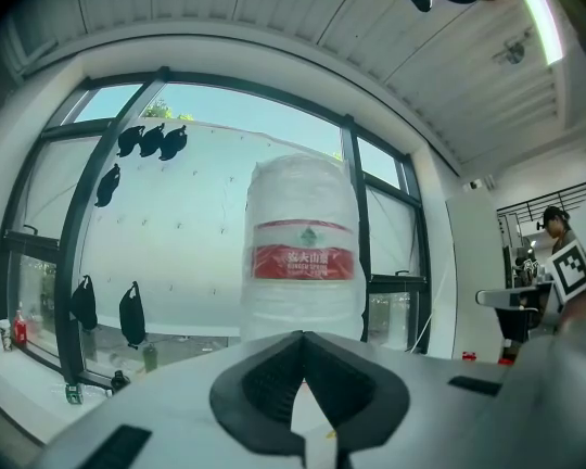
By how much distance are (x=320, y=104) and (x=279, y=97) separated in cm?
39.8

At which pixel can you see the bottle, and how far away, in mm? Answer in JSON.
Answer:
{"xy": [298, 251], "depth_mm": 263}

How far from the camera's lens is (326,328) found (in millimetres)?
245

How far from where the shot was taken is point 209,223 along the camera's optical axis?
2.741 feet

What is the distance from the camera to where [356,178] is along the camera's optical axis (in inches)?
47.30

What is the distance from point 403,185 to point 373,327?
5.073ft

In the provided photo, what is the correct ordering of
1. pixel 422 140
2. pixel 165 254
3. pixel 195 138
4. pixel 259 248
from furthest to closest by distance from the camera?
pixel 422 140 → pixel 195 138 → pixel 165 254 → pixel 259 248

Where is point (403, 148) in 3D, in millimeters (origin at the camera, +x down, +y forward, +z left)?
(-1088, 1668, -1331)

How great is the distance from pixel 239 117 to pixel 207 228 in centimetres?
89.7

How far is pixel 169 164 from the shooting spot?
821 millimetres

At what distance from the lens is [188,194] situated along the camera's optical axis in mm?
828

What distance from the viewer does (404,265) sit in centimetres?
124.7

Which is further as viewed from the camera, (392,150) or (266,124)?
(392,150)

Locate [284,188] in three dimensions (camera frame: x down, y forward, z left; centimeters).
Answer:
(-8.6, 30.1, 1.5)

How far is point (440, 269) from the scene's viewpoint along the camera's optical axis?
4.013 ft

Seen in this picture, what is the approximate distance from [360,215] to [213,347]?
1232mm

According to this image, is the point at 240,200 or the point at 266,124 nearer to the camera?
the point at 240,200

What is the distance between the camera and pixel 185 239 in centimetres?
76.9
